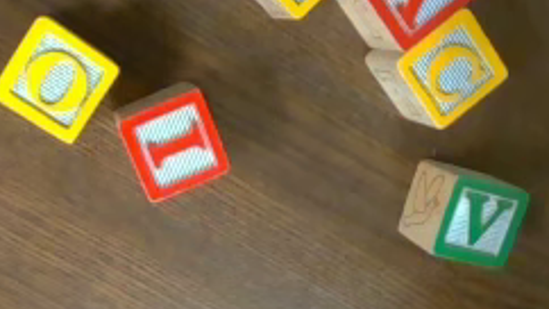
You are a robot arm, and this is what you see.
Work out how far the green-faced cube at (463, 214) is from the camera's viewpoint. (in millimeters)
263mm.

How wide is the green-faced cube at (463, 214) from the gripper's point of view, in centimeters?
3.9cm.

